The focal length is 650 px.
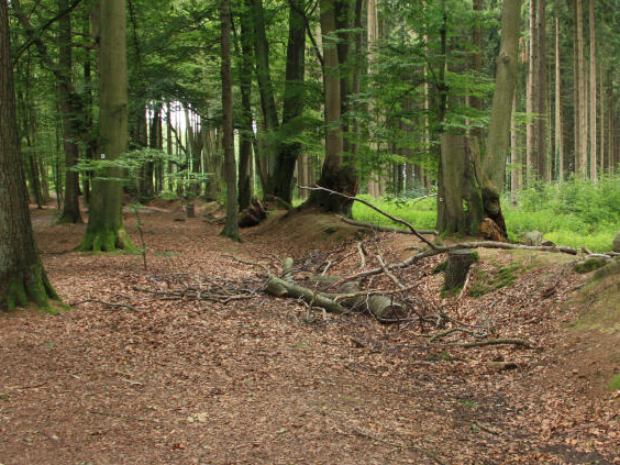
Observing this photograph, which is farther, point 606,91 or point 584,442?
point 606,91

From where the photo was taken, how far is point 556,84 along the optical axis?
24.5m

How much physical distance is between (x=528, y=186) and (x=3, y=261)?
699 inches

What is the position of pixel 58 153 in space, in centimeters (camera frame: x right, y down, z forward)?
(-915, -286, 2450)

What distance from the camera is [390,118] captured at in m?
16.9

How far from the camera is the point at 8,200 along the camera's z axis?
7684 mm

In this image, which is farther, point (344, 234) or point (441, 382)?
point (344, 234)

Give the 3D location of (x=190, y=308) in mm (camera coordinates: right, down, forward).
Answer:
(-1663, 1075, 9181)

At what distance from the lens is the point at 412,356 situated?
8.22 meters

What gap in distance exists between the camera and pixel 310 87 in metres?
20.1

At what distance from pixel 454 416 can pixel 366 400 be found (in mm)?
882

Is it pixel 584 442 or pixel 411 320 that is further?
pixel 411 320

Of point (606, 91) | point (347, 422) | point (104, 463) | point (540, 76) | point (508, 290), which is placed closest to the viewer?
point (104, 463)

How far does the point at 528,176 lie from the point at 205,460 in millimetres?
19966

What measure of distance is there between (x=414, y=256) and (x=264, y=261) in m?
3.99

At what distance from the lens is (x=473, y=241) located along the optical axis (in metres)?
11.4

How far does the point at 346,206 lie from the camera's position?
18653mm

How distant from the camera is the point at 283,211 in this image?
2162 centimetres

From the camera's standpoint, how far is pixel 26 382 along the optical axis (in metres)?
6.04

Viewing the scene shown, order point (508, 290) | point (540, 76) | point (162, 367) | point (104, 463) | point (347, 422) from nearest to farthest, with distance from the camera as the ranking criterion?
1. point (104, 463)
2. point (347, 422)
3. point (162, 367)
4. point (508, 290)
5. point (540, 76)

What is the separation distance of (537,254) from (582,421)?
483cm

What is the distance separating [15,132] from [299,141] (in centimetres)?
1111

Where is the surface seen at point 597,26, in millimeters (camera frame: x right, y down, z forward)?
(11913, -8484, 26590)
